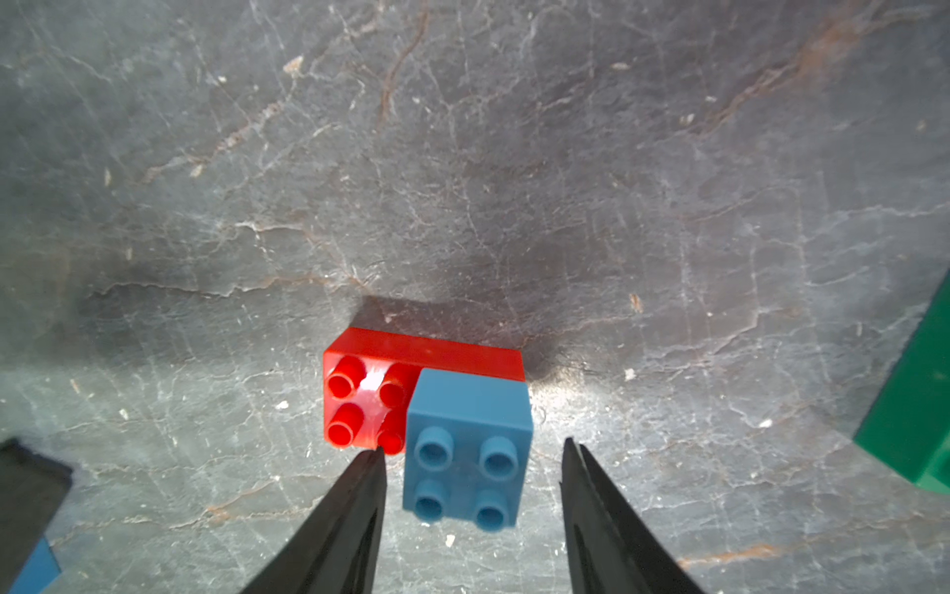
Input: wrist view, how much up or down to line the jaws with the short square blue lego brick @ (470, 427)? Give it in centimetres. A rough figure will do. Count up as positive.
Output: 2
